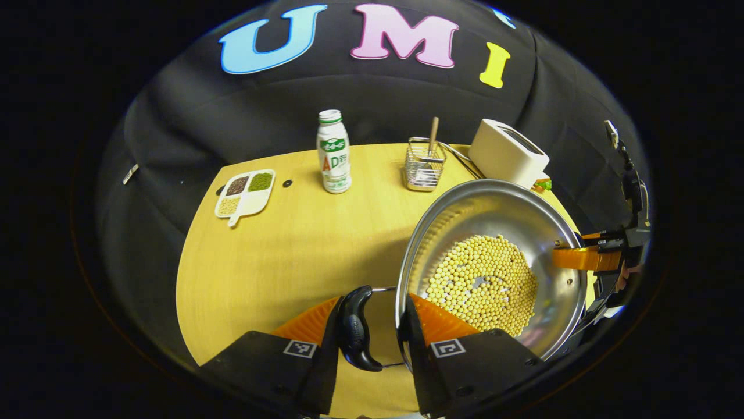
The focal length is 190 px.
**closer to camera: the steel pot or the wooden table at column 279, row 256?**
That would be the steel pot.

**What's the grasp width for the white bottle?**
About 5.9 cm, judging by the image.

